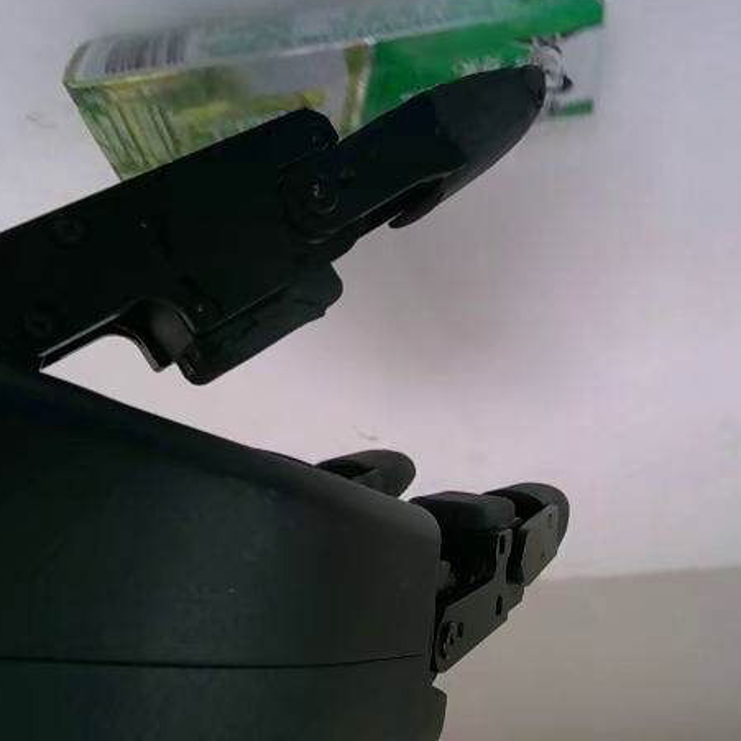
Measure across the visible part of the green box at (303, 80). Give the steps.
Physical size ≈ 14.2 cm
Edges: (82, 117), (601, 32)
Size in the image = √((601 - 82)² + (117 - 32)²) = 526 px
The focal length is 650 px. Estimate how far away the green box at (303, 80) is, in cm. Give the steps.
Depth = focal length · physical size / size in the image = 650 · 14.2 / 526 = 17.5 cm
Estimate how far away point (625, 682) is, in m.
0.604
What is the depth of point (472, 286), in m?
0.285
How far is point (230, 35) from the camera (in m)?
0.180
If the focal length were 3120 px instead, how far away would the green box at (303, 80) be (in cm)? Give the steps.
Depth = focal length · physical size / size in the image = 3120 · 14.2 / 526 = 84.2 cm
